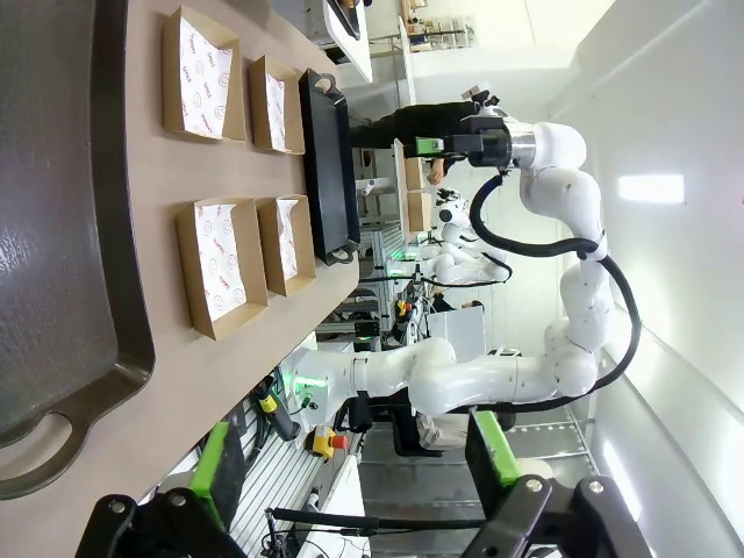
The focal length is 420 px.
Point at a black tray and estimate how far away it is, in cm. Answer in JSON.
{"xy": [331, 152], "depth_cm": 88.7}
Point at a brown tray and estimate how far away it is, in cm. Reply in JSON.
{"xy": [58, 233], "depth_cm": 25.6}
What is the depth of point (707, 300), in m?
2.019
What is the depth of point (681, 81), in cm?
191.6
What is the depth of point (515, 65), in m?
3.773
